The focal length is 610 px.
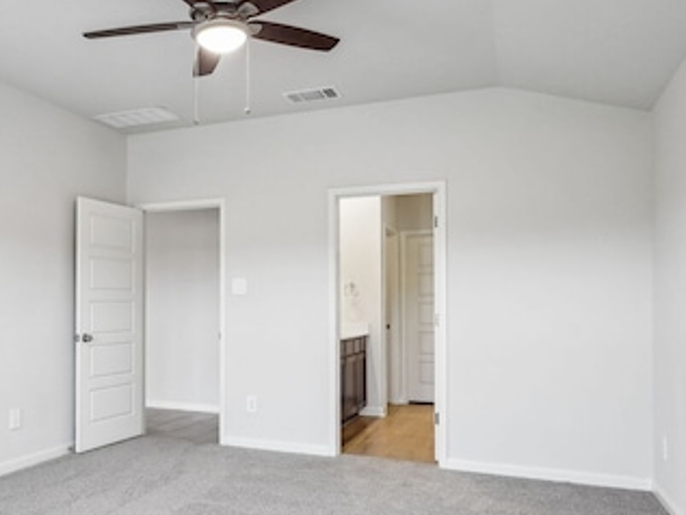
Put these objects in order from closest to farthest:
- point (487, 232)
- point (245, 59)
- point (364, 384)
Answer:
point (245, 59), point (487, 232), point (364, 384)

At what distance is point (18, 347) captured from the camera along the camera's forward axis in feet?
12.9

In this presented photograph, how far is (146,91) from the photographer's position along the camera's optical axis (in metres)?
4.24

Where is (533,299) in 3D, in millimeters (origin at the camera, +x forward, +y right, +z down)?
(4489, 1239, 312)

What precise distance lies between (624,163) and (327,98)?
1991mm

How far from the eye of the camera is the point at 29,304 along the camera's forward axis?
13.4ft

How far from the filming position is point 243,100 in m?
4.59

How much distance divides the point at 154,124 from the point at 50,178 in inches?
40.4

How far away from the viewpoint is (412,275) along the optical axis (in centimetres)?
796

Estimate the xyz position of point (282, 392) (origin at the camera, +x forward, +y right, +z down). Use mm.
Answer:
(4843, -508, 1094)

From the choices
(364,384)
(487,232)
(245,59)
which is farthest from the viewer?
(364,384)

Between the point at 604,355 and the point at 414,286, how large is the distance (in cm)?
371

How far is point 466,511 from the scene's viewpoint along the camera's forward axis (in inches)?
139

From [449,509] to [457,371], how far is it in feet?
3.83

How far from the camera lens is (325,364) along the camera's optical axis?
4.78 meters

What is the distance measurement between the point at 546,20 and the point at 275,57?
1457mm

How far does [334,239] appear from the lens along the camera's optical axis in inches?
192

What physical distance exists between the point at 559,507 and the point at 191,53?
342cm

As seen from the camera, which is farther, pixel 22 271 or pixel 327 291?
pixel 327 291

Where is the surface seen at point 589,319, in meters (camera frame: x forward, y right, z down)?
(4.38, 1.56, 0.43)

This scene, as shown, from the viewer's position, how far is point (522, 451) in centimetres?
439

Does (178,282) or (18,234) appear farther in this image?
(178,282)

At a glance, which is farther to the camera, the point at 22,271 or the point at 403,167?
the point at 403,167
